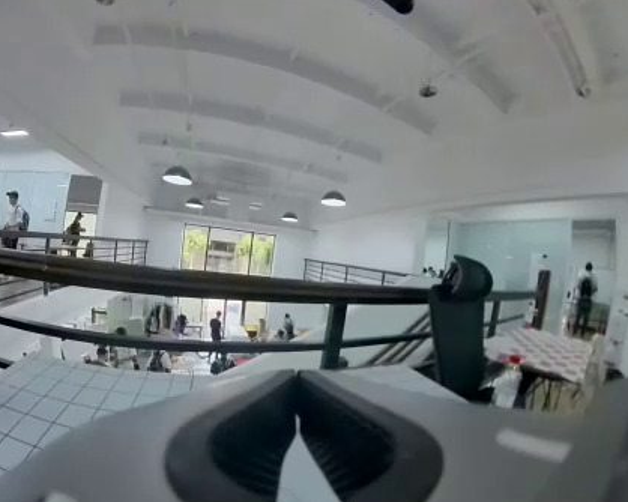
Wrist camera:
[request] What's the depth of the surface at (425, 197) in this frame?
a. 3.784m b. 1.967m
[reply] a
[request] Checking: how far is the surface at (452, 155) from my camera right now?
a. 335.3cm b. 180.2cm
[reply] a
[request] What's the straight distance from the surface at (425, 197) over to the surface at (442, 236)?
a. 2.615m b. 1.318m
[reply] b
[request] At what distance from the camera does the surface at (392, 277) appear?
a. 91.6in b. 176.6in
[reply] b
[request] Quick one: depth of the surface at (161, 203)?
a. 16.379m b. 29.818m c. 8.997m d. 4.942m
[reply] d
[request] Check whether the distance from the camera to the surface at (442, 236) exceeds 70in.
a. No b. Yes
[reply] b
